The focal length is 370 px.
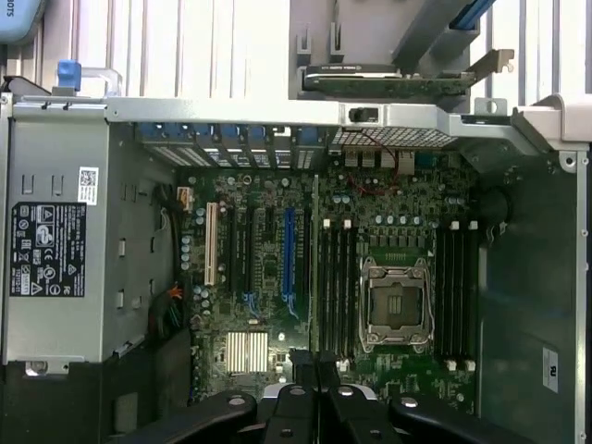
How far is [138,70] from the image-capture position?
412 millimetres

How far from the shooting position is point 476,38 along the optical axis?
423 millimetres

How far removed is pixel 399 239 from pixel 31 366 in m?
0.34

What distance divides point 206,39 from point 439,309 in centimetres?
40.0

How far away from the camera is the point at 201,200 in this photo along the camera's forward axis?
393 millimetres

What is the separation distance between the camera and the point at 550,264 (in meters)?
0.28

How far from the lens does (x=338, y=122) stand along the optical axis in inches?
9.66

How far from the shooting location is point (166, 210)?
35.4 centimetres

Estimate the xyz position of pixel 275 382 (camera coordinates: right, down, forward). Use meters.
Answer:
(-0.021, 0.167, 0.387)

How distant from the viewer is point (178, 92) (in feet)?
1.35

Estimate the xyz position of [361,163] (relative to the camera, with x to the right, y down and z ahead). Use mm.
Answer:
(69, -66, 384)

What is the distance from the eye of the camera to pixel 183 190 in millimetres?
369

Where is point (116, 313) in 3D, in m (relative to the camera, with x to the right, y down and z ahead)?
(-0.131, 0.063, 0.264)

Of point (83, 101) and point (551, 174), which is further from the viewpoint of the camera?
point (551, 174)

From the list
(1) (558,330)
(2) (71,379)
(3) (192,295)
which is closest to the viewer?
(2) (71,379)

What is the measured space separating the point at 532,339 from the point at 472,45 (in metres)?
0.33

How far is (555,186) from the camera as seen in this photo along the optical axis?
27.6cm

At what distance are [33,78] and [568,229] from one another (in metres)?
0.54

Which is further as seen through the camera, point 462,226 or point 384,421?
point 462,226

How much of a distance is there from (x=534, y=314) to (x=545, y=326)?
17mm

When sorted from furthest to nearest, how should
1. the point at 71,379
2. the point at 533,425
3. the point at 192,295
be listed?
the point at 192,295 > the point at 533,425 > the point at 71,379

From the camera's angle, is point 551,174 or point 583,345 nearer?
point 583,345

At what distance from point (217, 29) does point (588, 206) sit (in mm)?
398
